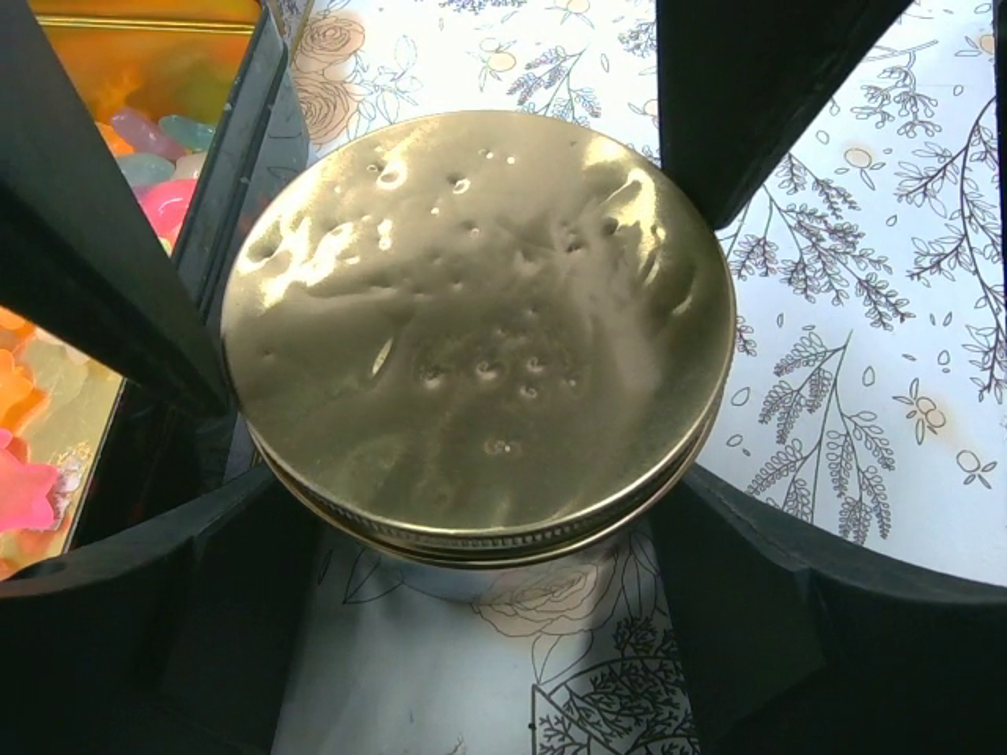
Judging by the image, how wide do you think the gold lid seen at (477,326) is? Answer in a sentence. My estimate is 7.8 cm.
